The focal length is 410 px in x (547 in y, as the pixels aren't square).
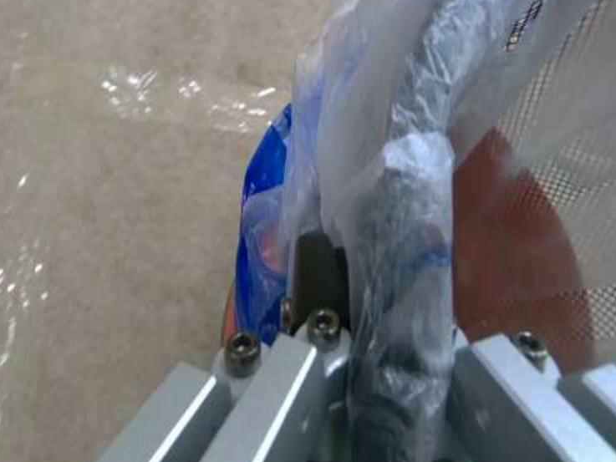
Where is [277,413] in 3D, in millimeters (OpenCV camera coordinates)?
(-5, 24, 72)

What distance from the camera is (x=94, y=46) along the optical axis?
39.7 centimetres

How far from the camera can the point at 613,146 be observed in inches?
6.96

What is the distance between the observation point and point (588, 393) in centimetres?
7.5

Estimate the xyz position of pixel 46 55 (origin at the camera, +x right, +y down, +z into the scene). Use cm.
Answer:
(-24.1, -12.1, 38.2)

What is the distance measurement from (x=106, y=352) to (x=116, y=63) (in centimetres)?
20.6

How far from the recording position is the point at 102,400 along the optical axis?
33.3cm

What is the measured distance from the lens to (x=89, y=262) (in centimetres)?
35.1

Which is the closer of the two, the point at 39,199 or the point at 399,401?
the point at 399,401

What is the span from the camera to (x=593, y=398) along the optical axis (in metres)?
0.074

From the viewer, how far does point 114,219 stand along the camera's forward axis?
36.5 cm

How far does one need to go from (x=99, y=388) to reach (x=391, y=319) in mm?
316

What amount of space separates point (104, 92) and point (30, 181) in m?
0.088

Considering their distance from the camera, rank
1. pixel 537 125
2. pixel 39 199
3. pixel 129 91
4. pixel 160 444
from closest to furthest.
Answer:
pixel 160 444, pixel 537 125, pixel 39 199, pixel 129 91

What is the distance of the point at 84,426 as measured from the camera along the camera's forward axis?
32.6 centimetres

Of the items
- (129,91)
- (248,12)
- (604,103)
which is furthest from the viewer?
(248,12)

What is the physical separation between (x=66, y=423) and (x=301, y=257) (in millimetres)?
297

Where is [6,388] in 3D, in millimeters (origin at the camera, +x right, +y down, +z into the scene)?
(-227, 90, 315)

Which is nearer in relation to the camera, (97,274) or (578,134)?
(578,134)

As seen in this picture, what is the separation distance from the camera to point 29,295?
1.092ft

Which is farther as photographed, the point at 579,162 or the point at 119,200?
the point at 119,200

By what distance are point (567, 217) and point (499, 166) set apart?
3.8 centimetres
